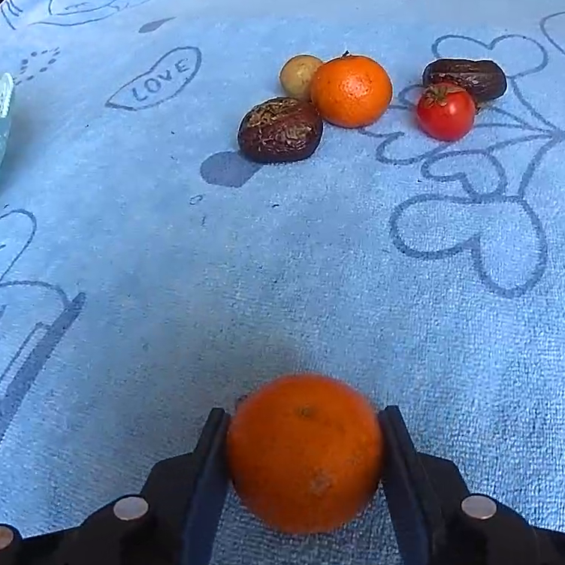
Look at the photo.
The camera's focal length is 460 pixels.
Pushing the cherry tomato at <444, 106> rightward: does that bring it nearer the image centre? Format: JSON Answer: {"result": "no"}
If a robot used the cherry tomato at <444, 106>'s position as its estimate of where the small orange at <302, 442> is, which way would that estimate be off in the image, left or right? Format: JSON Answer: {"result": "right"}
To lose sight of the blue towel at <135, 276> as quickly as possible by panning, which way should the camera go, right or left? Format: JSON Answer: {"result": "right"}
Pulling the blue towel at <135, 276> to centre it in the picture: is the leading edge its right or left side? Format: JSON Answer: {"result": "right"}
